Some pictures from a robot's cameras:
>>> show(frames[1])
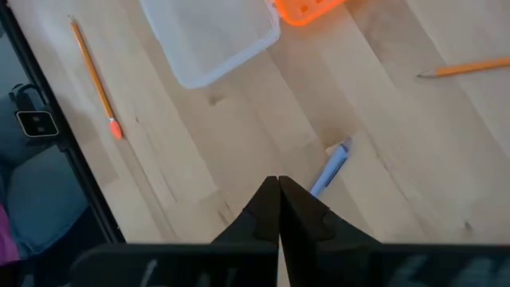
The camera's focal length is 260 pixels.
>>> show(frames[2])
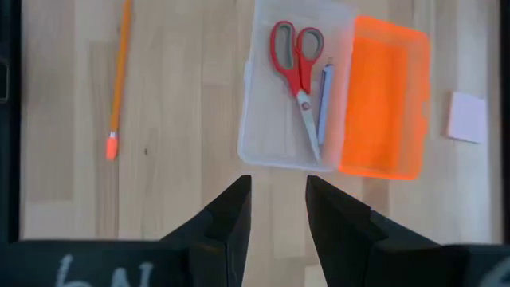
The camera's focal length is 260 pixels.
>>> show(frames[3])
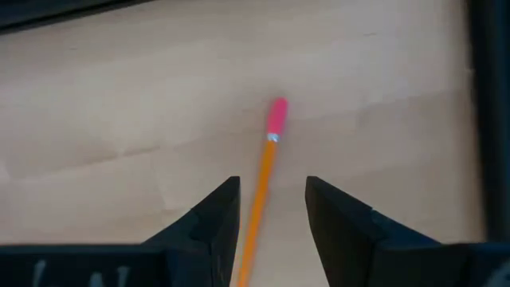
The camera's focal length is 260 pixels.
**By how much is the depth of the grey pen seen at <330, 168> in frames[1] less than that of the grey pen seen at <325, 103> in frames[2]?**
70 mm

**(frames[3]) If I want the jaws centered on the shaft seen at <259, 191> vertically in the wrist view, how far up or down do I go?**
46 mm down

